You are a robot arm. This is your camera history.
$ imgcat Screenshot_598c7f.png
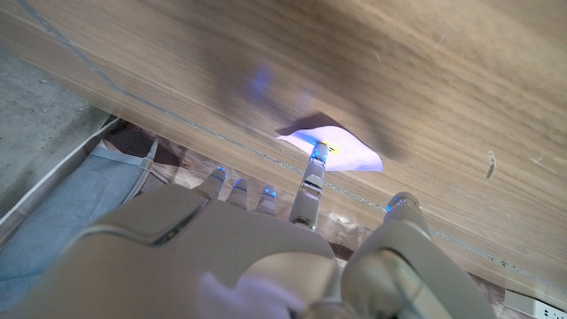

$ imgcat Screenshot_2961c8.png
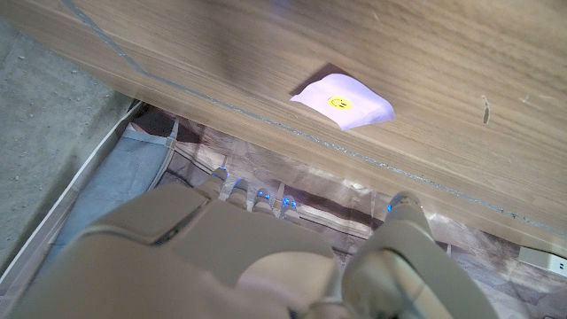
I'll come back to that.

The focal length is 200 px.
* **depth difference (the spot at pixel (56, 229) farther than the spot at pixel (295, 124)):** 165 mm
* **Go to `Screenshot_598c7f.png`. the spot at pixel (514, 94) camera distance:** 59 mm
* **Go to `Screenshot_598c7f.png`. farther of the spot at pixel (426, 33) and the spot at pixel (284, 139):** the spot at pixel (284, 139)
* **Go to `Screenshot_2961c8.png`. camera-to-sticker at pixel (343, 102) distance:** 186 mm
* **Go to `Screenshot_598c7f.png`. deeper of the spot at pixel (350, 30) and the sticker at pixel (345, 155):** the sticker at pixel (345, 155)
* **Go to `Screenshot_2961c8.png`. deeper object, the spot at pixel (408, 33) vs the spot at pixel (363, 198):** the spot at pixel (363, 198)
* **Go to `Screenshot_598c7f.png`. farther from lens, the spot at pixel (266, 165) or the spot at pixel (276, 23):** the spot at pixel (266, 165)
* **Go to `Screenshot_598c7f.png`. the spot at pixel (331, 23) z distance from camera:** 61 mm
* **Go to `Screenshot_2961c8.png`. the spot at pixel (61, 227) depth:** 470 mm
